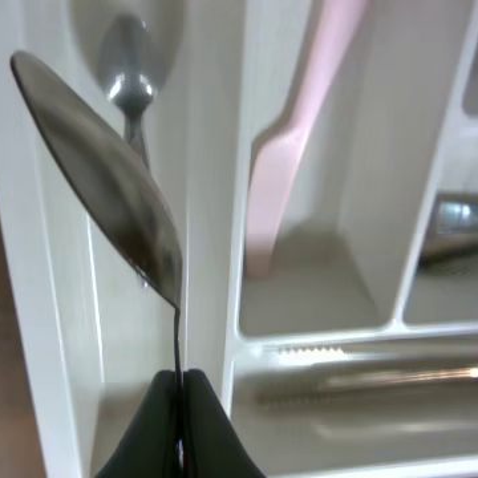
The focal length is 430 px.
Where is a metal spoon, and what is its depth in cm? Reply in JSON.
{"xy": [132, 75], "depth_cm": 18.8}
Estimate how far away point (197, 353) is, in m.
0.23
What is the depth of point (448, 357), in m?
0.28
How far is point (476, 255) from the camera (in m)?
0.23
